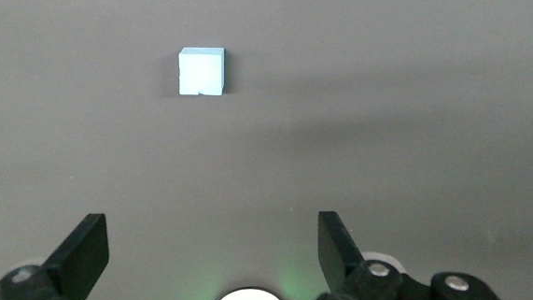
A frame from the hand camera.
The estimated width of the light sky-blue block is 6 cm.
